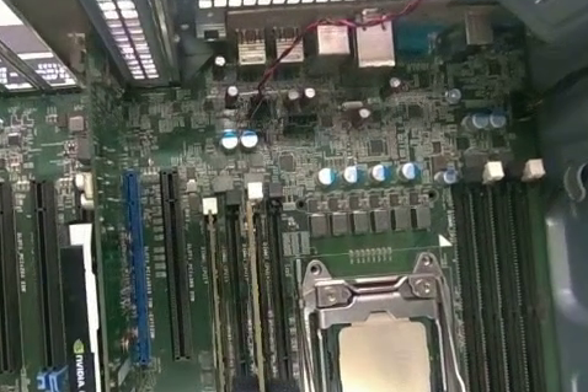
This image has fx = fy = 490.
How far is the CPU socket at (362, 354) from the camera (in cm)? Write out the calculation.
Actual span ≈ 7.4 cm
Edge pixels: (306, 358), (457, 348)
Span in pixels = √((457 − 306)² + (358 − 348)²) = 151 px
Depth = focal length × actual span ÷ span in pixels = 490 × 7.4 ÷ 151 = 24.0 cm
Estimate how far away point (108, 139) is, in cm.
18.9
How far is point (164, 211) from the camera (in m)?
0.232
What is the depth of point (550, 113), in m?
0.234
